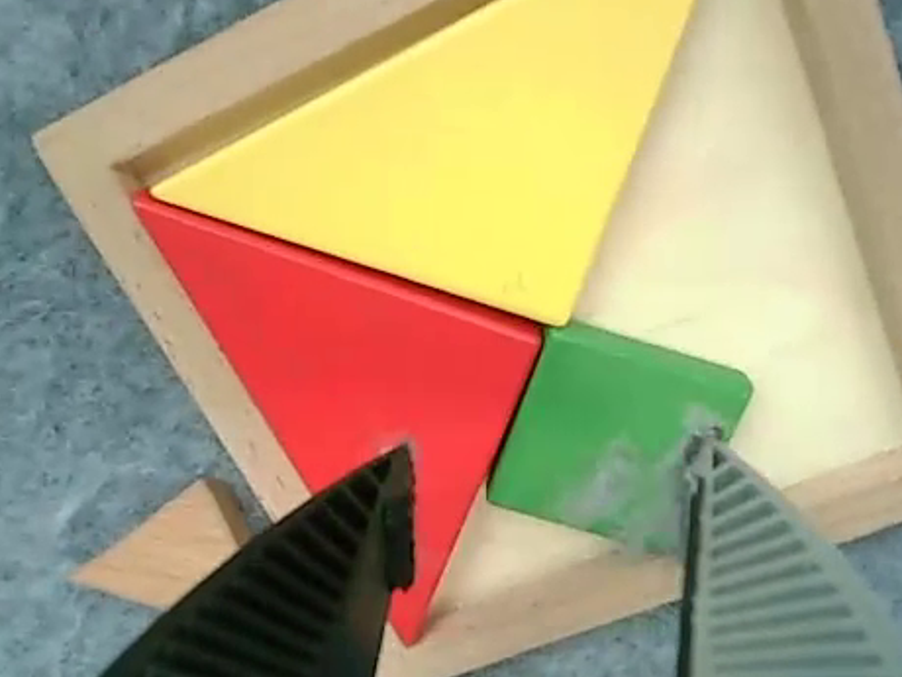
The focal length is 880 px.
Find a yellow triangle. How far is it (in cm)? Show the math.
Location: (475, 130)
Edges: (443, 27), (583, 286)
Apparent span = sqrt((583 - 443)**2 + (286 - 27)**2) = 294 px
True span ~ 4.4 cm
Depth = focal length * true span / apparent span = 880 * 4.4 / 294 = 13.2 cm
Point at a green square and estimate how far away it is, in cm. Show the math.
Location: (622, 442)
Edges: (590, 532), (649, 345)
Apparent span = sqrt((649 - 590)**2 + (532 - 345)**2) = 196 px
True span ~ 3.6 cm
Depth = focal length * true span / apparent span = 880 * 3.6 / 196 = 16.2 cm
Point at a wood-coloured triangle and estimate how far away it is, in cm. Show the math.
Location: (171, 542)
Edges: (112, 595), (237, 501)
Apparent span = sqrt((237 - 112)**2 + (595 - 501)**2) = 156 px
True span ~ 3.0 cm
Depth = focal length * true span / apparent span = 880 * 3.0 / 156 = 16.9 cm
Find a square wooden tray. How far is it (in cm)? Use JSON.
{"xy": [104, 167], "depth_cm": 13.7}
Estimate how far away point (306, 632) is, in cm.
9.5
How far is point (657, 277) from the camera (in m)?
0.15
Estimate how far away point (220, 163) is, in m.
0.14
